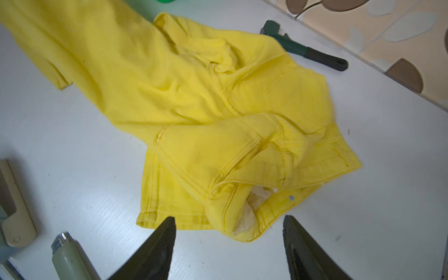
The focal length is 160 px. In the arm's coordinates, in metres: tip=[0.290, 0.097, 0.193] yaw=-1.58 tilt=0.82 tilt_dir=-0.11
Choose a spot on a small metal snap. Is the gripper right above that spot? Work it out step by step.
Small metal snap: at (292, 197)
Going straight down, the gripper lands at: (217, 210)
Gap right in the image ≈ 0.125 m
Gap up in the image ≈ 0.014 m
Image right, in the arm's axes = (cos(yaw), sin(yaw)) = (cos(-1.58), sin(-1.58)) = (-0.009, -1.000)
Image up, in the arm's axes = (-sin(yaw), cos(yaw)) = (1.000, -0.009)
Move = gap right * image right + gap up * image up = 0.125 * (-0.009, -1.000) + 0.014 * (1.000, -0.009) = (0.013, -0.125) m
Goal = tip + move = (0.290, 0.097) + (0.013, -0.125) = (0.303, -0.028) m
Distance to move = sqrt(0.013^2 + (-0.125)^2) = 0.126 m
Lined up (within 0.02 m)? 0.126 >= 0.02, so no
